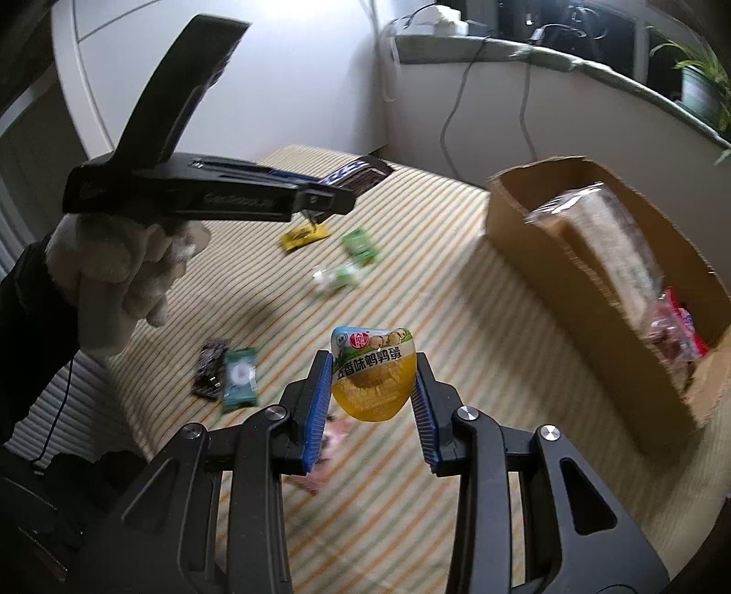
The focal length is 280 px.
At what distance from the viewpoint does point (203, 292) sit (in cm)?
25.0

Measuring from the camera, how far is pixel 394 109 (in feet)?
2.022

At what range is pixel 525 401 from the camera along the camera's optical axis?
0.493 ft

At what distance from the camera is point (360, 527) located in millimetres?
116

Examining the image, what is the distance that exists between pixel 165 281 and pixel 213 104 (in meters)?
0.406

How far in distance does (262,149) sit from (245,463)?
1.816 feet

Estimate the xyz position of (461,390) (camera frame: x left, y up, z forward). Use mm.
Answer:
(-60, -66, 165)

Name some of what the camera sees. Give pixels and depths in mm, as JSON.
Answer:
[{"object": "box", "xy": [571, 293], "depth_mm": 153}, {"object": "pink wrapper", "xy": [329, 453], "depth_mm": 146}]

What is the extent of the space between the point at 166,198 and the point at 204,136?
418mm

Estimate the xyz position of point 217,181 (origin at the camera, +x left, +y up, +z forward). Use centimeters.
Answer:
(5.8, 4.2, 9.3)

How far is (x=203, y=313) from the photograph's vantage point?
23.1 centimetres

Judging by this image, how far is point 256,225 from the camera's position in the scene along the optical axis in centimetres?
31.3

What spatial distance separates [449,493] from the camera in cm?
12.3

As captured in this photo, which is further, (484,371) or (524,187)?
(524,187)

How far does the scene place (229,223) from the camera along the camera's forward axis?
325 millimetres

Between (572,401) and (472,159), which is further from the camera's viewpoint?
(472,159)

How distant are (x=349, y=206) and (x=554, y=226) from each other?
5.45 inches

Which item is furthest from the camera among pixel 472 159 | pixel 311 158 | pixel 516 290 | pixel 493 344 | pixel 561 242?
pixel 472 159
